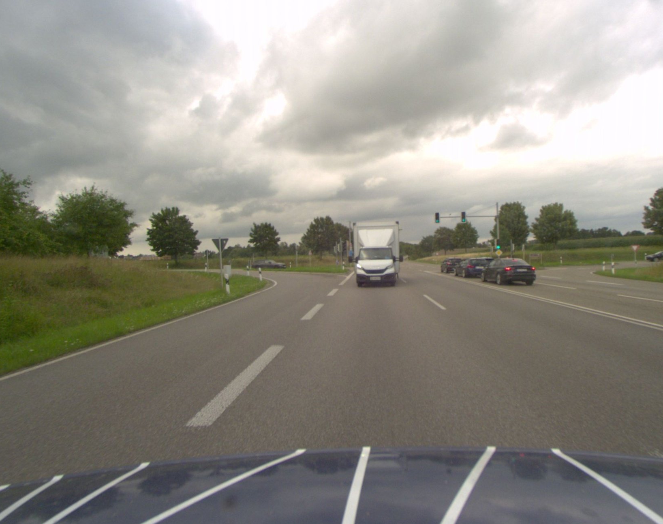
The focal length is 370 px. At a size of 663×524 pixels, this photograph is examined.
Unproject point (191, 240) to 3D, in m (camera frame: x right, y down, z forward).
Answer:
(-23.77, -3.73, 66.99)

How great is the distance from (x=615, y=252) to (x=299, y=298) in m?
61.0

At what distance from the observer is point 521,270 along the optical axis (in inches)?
687

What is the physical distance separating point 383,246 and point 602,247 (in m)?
65.4

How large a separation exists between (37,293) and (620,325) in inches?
688

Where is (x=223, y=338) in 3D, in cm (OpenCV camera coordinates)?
(-228, 167, 833)

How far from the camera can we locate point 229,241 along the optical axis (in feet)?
61.3

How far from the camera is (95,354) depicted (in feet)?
25.4

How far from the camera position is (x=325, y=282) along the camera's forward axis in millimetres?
24921

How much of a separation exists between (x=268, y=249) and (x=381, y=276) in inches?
2124

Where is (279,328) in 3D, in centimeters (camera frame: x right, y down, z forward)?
(-118, 161, 907)

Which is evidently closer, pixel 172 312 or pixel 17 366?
pixel 17 366

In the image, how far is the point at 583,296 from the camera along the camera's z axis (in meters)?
13.7

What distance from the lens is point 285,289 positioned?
20718 mm

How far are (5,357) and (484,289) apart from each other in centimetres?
1672

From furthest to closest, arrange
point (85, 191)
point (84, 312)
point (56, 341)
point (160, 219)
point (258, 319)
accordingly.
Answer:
point (160, 219) > point (85, 191) > point (84, 312) > point (258, 319) > point (56, 341)

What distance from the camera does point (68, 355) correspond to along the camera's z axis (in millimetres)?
7473

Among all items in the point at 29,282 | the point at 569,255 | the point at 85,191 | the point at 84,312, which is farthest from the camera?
the point at 569,255

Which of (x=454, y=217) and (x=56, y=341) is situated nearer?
(x=56, y=341)

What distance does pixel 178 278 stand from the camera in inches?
1101

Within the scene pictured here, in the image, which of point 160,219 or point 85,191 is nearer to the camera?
point 85,191

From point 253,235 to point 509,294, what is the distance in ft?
207

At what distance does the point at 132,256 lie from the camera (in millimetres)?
27763
